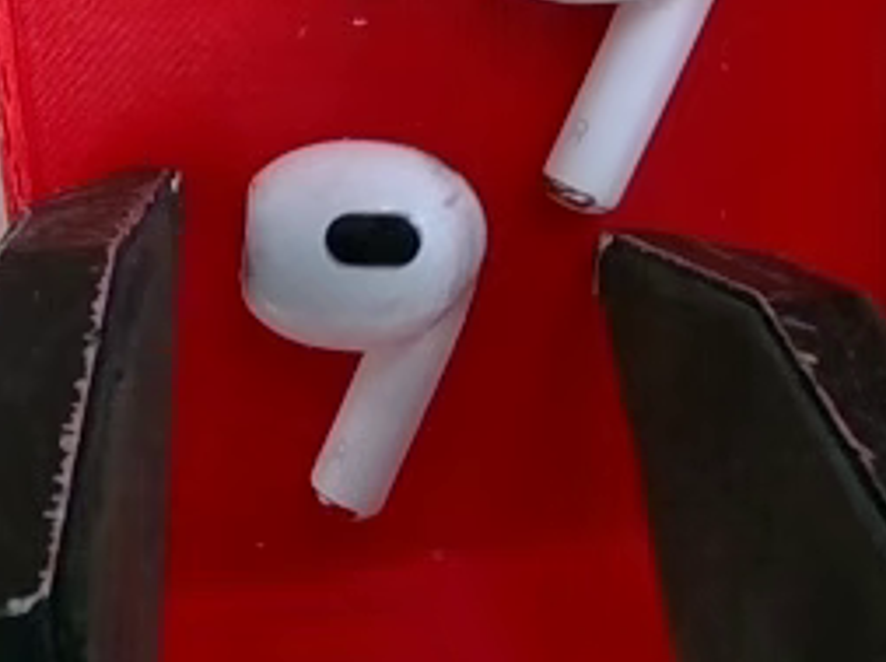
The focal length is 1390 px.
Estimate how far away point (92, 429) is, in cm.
7.0
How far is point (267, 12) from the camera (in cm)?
10.1
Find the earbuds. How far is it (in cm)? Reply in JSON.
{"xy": [365, 257], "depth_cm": 9.5}
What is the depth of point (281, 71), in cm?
10.3
